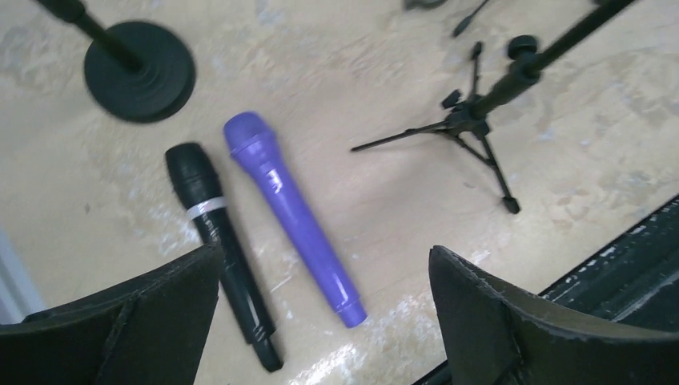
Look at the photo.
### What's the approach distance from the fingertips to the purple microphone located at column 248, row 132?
178 millimetres

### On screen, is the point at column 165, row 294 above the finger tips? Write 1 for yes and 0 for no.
0

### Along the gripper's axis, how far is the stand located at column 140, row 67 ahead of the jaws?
248 millimetres

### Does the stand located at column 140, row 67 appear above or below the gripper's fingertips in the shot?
above

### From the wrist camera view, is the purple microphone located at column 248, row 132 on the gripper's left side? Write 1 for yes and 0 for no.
1

